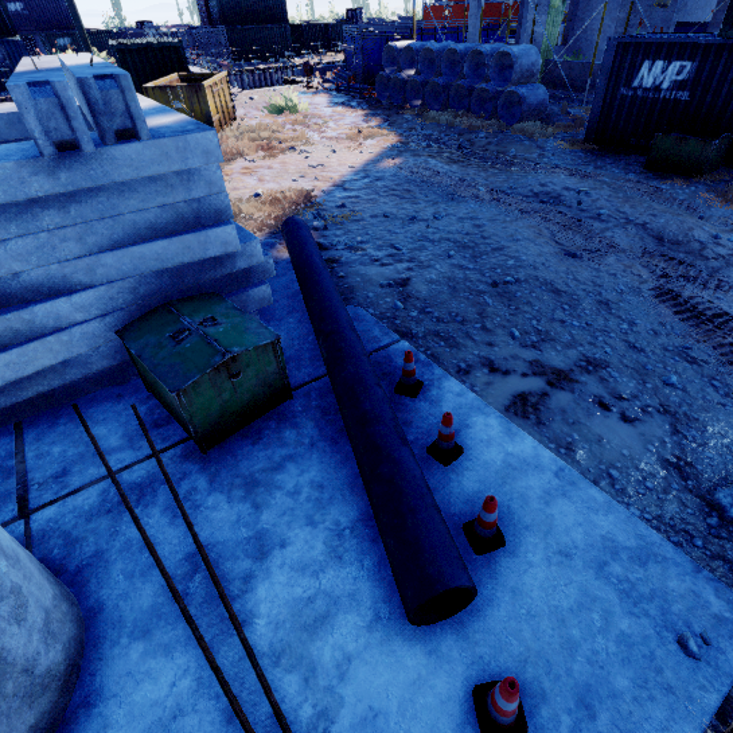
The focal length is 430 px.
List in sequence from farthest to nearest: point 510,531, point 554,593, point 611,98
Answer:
point 611,98
point 510,531
point 554,593

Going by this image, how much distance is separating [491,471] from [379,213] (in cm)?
651

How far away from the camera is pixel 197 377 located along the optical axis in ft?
12.3

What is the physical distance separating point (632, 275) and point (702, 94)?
23.6ft

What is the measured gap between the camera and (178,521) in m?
3.69

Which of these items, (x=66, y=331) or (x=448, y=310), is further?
(x=448, y=310)

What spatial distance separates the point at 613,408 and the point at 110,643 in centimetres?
466

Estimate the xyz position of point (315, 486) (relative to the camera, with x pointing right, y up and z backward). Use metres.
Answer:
(-0.44, -1.05, -3.85)

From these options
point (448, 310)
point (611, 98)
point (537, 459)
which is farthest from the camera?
point (611, 98)

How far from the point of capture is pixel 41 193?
12.4ft

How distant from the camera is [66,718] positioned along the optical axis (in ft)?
8.96

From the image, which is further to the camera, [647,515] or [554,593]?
[647,515]

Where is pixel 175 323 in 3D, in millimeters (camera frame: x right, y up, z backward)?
(-1870, 432, -4333)

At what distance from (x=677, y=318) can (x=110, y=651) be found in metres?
6.67

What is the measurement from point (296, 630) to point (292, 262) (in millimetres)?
4976

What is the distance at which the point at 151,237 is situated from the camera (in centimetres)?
447

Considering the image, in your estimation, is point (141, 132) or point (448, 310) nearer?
point (141, 132)

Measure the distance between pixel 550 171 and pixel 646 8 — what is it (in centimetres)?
924

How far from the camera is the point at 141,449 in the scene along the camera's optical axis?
4305mm

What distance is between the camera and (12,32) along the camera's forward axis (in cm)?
2889

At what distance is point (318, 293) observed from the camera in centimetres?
548

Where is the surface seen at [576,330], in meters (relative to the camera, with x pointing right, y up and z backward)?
(2.69, 0.47, -5.36)

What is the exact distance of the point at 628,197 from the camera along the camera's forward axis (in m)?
8.44
